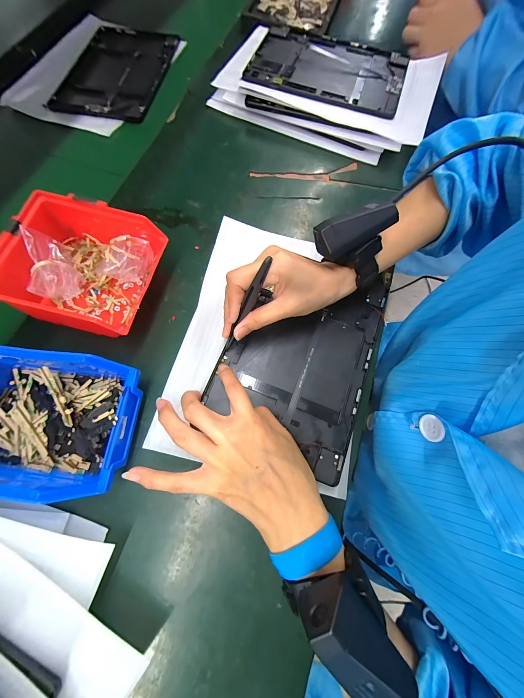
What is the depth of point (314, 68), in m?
0.390
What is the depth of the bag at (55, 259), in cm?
26.5
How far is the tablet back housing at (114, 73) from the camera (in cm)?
43.4
